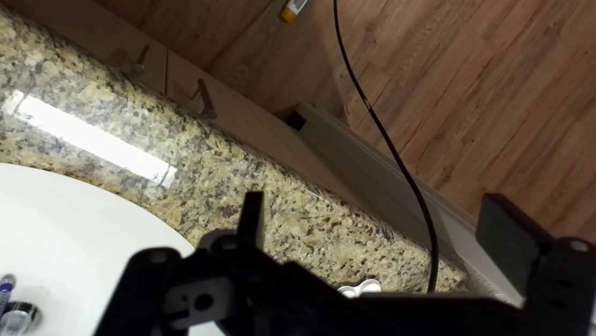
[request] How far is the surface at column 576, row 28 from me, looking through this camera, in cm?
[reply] I'd estimate 157.4 cm.
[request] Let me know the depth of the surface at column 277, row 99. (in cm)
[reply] 134.5 cm.
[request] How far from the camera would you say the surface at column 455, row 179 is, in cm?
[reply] 169.6 cm from the camera.
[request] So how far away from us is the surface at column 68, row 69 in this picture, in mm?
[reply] About 298 mm from the camera.
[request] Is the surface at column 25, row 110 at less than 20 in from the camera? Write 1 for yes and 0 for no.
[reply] 1
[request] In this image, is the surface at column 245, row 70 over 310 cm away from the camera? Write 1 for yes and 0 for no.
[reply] 0
